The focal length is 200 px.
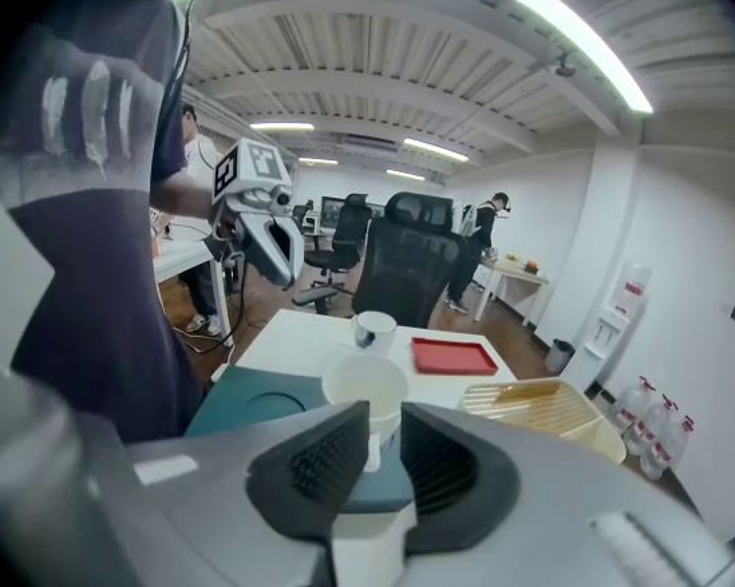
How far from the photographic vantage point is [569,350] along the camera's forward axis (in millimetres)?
1385

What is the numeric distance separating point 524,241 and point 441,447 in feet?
11.486

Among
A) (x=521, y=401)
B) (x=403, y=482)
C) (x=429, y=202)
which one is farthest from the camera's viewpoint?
(x=429, y=202)

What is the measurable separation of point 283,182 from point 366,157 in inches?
223.54

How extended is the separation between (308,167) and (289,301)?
446.6 centimetres

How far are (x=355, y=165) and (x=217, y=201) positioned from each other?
18.717 feet

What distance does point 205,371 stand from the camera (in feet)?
3.680

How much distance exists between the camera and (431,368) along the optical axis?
0.383m

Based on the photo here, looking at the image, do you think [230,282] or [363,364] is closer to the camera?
[363,364]

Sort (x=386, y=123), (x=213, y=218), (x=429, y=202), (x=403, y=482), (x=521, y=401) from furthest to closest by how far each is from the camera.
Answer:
(x=386, y=123), (x=429, y=202), (x=213, y=218), (x=521, y=401), (x=403, y=482)

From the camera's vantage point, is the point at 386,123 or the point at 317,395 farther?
the point at 386,123

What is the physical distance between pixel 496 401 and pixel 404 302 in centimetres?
77.6

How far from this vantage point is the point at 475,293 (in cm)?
325.6

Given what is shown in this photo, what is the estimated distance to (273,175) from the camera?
0.776 ft

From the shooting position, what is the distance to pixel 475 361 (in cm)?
43.1

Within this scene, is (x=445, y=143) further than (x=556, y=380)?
Yes

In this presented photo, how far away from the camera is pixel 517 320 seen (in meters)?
2.497

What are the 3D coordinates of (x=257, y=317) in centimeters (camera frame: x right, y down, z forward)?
(-104.4, 21.9, 179.7)

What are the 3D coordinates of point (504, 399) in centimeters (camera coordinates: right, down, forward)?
(15.3, 11.9, 18.0)

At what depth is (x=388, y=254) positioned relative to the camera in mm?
974

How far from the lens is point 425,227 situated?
887 millimetres

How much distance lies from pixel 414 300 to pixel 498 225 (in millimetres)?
3332

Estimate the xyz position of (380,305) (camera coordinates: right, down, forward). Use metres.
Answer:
(0.067, 0.061, 1.014)
